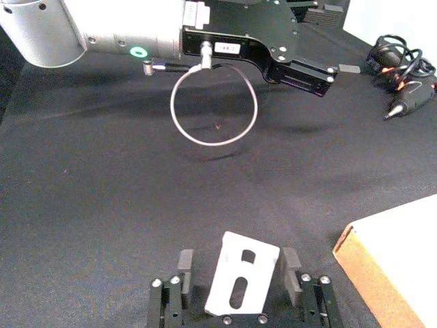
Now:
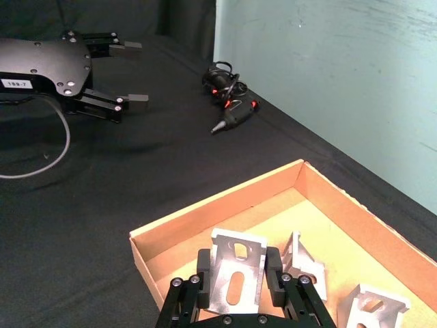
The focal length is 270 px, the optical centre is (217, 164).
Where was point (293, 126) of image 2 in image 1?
out of view
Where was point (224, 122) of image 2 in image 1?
[401, 107]
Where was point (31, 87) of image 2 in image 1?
[237, 52]
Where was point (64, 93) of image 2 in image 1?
[278, 59]
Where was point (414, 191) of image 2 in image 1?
out of view
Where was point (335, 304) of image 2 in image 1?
out of view
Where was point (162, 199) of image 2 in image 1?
[345, 188]
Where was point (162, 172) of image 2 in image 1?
[338, 157]
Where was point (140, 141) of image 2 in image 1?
[305, 120]
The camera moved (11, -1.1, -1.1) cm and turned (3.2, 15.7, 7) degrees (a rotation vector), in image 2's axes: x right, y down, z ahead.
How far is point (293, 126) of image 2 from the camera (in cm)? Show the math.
In image 1: out of view, so can't triangulate
Depth by eye ≈ 43.4 cm
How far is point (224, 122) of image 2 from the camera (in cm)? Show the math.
In image 1: (401, 107)
Lens distortion: small
Corrected for the turn = (401, 107) rotated by (-3.2, -15.7, -7) degrees = (301, 114)
Parallax in x = 301 - 224 = 77 px
Pixels from centre = 301 - 217 = 84 px
Depth = (focal length · move right - pixels from centre · move ahead) / parallax = (270 · 11 - 84 · (-1.1)) / 77 = (2970 - (-92.4)) / 77 = 3062.4 / 77 = 39.8 cm
